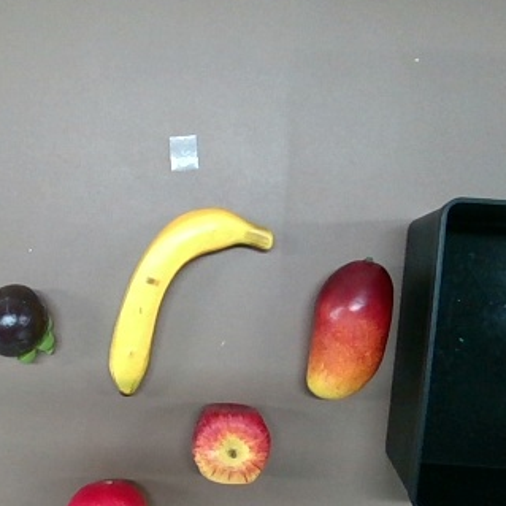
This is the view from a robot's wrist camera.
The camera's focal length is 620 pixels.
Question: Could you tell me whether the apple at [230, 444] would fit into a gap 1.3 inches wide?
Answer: No

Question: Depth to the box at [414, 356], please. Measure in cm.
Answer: Approximately 48.3 centimetres

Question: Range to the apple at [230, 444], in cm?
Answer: Approximately 50.7 centimetres

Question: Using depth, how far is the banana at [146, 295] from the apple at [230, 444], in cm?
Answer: Approximately 14.3 centimetres

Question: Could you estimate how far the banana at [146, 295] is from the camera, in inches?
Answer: Approximately 20.6 inches

